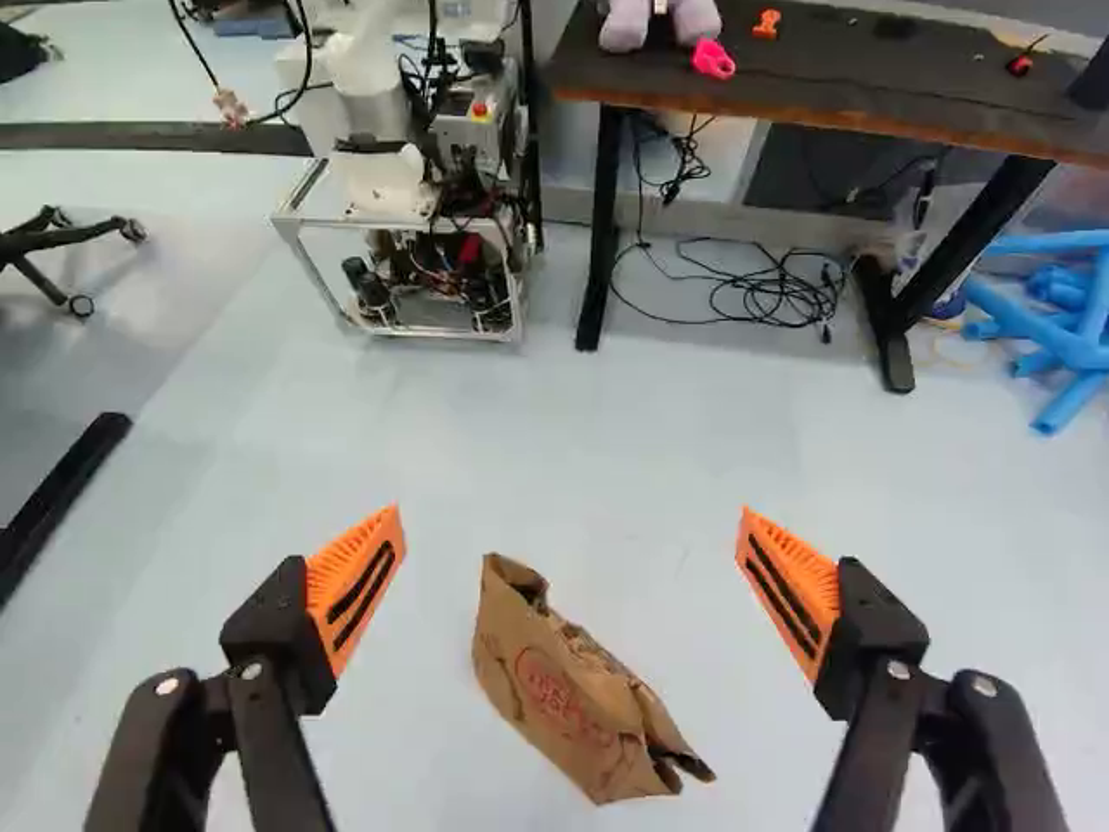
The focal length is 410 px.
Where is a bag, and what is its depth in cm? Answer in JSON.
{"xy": [565, 701], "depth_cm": 59.0}
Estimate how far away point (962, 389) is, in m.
1.11
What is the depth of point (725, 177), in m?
1.24
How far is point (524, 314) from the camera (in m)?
1.19
